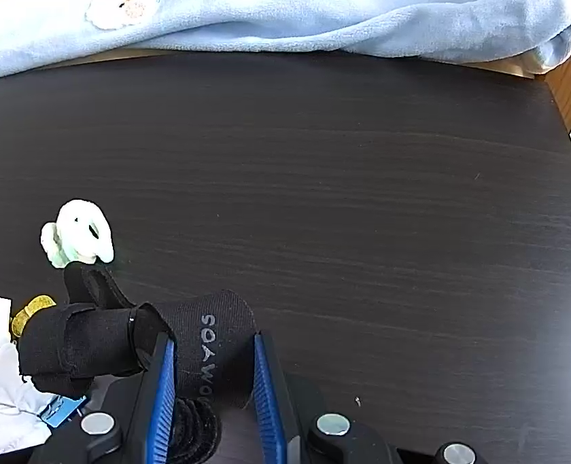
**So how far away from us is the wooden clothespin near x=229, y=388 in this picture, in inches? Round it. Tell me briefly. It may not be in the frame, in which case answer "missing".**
missing

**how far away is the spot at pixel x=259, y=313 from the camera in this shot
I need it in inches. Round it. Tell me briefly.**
I'd say 8in.

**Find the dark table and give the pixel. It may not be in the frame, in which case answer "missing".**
x=381, y=224

